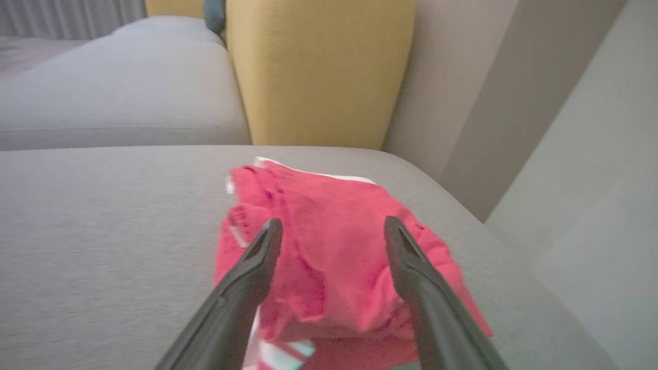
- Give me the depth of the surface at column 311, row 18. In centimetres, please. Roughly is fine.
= 41
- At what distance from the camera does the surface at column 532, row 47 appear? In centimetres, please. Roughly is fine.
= 39
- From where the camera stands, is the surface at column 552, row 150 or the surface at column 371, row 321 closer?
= surface at column 371, row 321
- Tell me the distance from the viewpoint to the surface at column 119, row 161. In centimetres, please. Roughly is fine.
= 30
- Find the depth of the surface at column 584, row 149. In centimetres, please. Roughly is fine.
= 47
